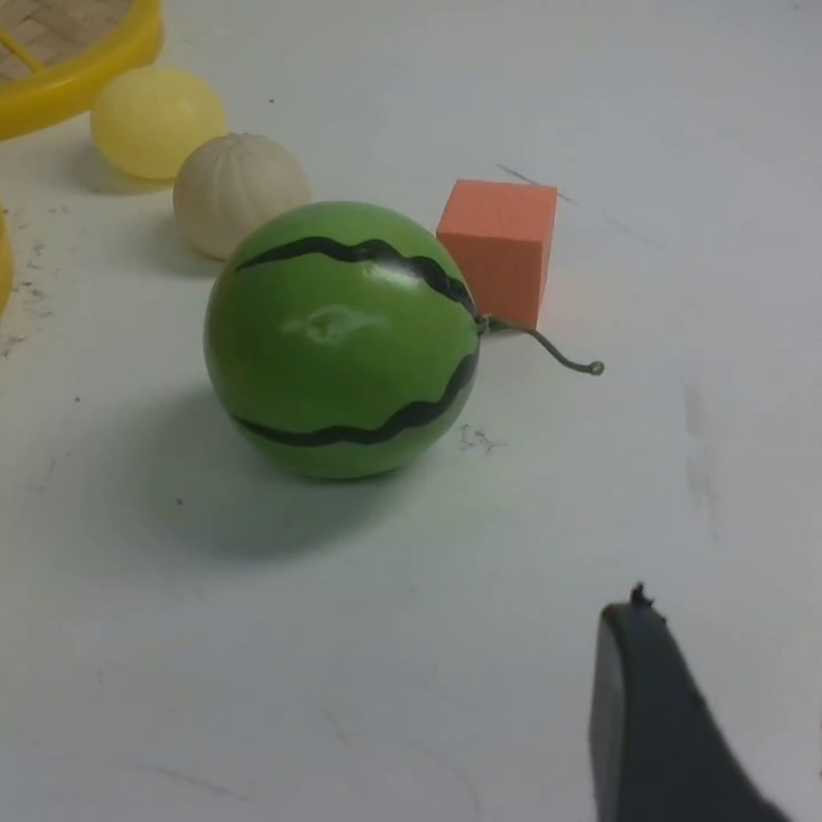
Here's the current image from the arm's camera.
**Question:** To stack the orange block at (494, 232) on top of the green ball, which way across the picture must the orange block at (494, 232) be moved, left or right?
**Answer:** left

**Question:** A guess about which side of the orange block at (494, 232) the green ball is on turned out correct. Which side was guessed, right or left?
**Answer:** left

